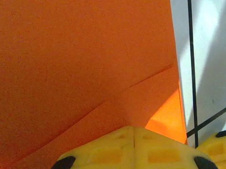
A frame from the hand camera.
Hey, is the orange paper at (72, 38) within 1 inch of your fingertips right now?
no

